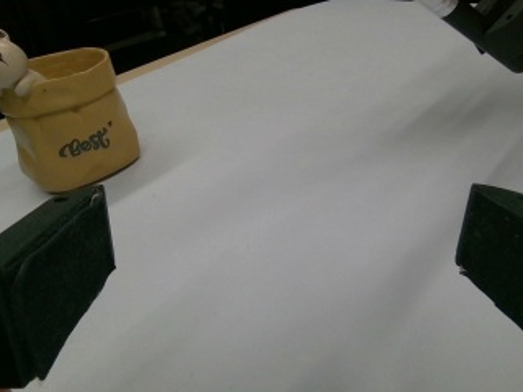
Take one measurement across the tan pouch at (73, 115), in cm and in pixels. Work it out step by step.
Real size ≈ 7.0 cm
Opposite edges: (14, 137), (119, 100)
Apparent size = √((119 - 14)² + (137 - 100)²) = 111 px
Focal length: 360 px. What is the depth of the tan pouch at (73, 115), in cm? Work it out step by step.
Depth = focal length × real size / apparent size = 360 × 7.0 / 111 = 22.7 cm
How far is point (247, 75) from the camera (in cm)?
39.3
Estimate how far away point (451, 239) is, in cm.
18.4
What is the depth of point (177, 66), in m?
0.45
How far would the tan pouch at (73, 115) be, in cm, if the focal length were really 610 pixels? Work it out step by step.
Depth = focal length × real size / apparent size = 610 × 7.0 / 111 = 38.5 cm
